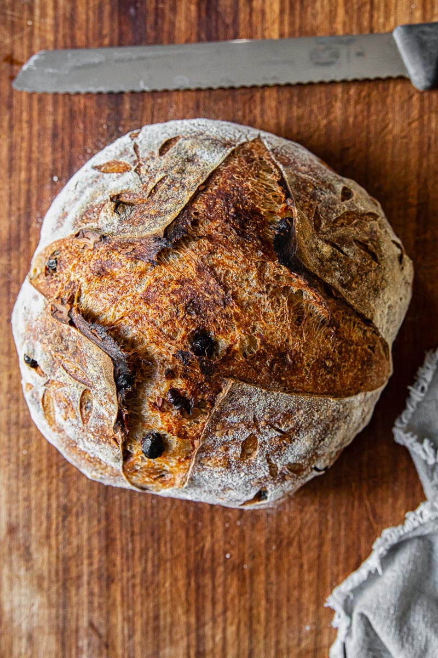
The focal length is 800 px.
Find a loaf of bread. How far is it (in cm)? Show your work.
Pixel: (209, 313)
Opposite edges: (35, 421), (380, 208)
Span in pixels = sqrt((380 - 35)**2 + (421 - 208)**2) = 405 px
Physical span ~ 23.0 cm
Depth = focal length * physical span / span in pixels = 800 * 23.0 / 405 = 45.4 cm
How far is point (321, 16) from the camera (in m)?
0.561
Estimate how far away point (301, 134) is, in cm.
56.7
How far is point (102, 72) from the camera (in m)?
0.559
